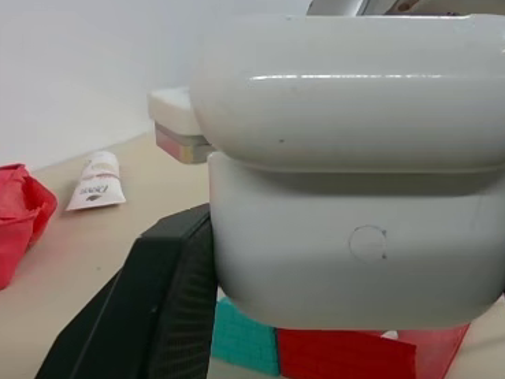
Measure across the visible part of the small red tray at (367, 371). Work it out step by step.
True size ≈ 8.4 cm
Edge pixels: (282, 374), (447, 370)
Size in the image = sqrt((447 - 282)^2 + (374 - 370)^2) = 165 px
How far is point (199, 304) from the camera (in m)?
0.080
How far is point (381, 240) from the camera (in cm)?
8.3
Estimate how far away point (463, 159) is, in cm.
7.6
